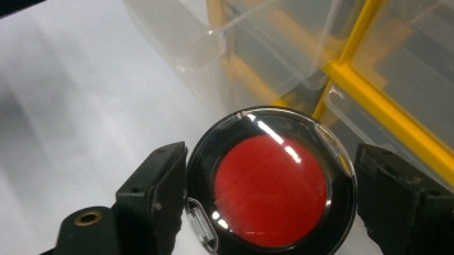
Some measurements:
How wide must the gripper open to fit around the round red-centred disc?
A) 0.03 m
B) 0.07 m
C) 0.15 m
A
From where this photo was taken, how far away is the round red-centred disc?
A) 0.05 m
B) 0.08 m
B
